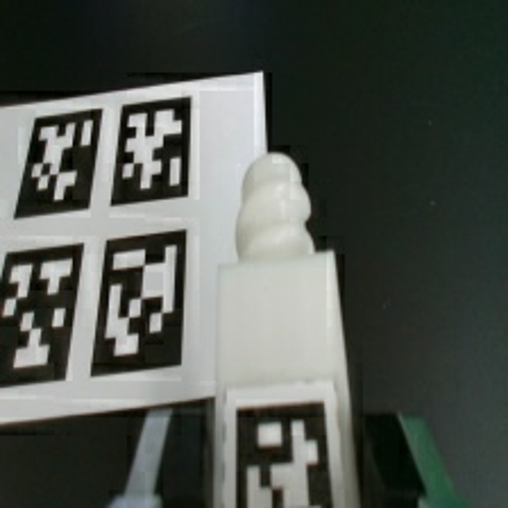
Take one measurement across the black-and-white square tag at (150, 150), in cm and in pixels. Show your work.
True size: about 4.6 cm
Edges: (119, 150), (189, 150)
Size in pixels = 189 - 119 = 70 px
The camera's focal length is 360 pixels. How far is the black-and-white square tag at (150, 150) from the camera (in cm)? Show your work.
Depth = focal length * true size / size in pixels = 360 * 4.6 / 70 = 23.7 cm
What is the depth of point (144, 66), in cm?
25.4
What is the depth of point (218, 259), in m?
0.202
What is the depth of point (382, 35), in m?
0.250
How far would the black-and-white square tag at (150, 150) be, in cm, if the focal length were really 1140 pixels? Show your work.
Depth = focal length * true size / size in pixels = 1140 * 4.6 / 70 = 74.9 cm
